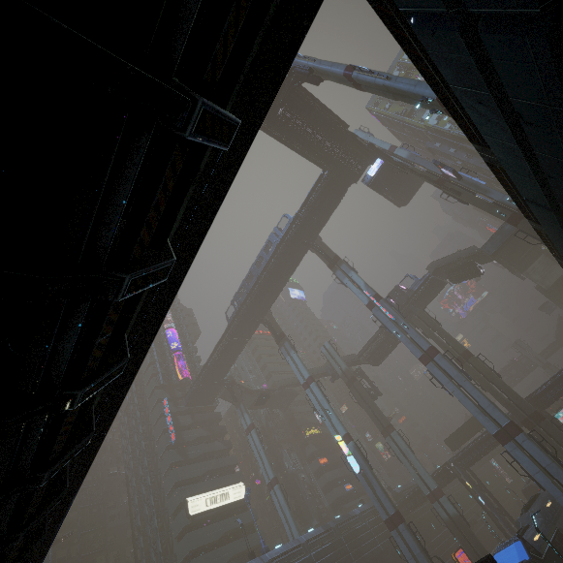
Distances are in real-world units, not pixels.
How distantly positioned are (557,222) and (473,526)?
67096 millimetres

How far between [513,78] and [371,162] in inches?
1664

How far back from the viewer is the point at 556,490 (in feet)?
80.0

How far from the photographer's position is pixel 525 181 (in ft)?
21.3

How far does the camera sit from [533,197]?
23.5 ft

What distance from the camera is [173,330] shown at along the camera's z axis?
244 feet

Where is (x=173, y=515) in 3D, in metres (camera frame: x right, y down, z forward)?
(-16.34, 35.42, 46.35)

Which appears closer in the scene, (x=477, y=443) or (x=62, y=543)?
(x=477, y=443)

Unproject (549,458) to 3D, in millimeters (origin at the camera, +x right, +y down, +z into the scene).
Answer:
(21512, 14243, 25034)

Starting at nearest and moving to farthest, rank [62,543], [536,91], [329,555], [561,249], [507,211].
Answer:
[536,91]
[561,249]
[507,211]
[329,555]
[62,543]

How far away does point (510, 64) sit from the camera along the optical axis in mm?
3394

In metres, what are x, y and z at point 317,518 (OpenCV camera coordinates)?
(6.22, 41.50, 53.78)

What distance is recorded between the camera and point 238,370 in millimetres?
77406

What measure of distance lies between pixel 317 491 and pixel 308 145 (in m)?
61.9

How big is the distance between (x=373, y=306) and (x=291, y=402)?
4020 centimetres

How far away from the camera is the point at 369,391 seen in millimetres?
53638

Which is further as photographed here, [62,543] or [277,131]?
[62,543]

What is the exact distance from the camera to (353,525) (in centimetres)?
4422

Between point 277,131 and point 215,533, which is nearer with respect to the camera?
point 277,131

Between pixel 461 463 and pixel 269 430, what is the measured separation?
35711 mm

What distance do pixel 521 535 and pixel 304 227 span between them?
37.4 metres

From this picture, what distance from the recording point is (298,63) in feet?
93.1

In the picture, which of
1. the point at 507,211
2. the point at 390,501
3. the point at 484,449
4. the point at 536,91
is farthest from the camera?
the point at 484,449
